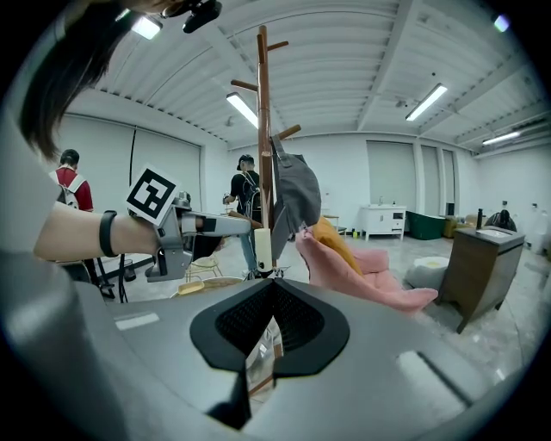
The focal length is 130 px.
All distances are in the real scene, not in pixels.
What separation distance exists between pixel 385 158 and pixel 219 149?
455.4 centimetres

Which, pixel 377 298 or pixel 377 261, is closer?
pixel 377 298

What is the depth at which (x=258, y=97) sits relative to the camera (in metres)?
0.278

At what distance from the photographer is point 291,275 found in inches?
63.32

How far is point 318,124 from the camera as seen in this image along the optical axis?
2803 millimetres

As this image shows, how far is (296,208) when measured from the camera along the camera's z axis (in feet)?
0.885

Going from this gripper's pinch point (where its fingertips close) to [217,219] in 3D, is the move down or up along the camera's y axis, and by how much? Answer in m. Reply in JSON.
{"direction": "up", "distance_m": 0.046}

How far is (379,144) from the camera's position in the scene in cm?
260.0

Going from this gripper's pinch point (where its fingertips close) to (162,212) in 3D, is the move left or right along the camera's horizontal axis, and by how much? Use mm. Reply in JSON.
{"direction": "left", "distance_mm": 132}

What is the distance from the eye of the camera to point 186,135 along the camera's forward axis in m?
2.359

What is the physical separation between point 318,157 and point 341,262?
127.98 inches

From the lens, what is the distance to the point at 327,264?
15.88 inches

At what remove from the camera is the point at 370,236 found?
9.224ft

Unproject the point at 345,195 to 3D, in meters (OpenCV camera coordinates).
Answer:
(1.711, -0.476, 2.960)

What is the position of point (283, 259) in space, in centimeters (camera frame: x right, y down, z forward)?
(12.4, 75.0, 207.9)

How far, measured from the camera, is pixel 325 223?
25.00 inches

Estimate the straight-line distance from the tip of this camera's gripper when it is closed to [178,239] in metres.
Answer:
0.133

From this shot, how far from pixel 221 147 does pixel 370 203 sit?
4397mm

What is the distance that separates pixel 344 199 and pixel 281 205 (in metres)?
3.198

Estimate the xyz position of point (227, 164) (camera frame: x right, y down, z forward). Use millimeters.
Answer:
(-1521, -1580, 3790)

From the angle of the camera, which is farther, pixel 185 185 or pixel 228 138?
pixel 228 138

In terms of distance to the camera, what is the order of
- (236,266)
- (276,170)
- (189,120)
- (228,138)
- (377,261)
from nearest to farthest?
(276,170) → (377,261) → (236,266) → (189,120) → (228,138)

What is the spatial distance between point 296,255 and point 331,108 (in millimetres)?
3018

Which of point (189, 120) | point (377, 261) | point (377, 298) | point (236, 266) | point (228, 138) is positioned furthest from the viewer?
point (228, 138)

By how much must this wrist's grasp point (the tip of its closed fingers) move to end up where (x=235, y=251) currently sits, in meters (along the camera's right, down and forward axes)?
(-0.816, 0.689, 2.400)

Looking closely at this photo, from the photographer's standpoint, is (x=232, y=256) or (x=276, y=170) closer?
(x=276, y=170)

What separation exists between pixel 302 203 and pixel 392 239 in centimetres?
352.7
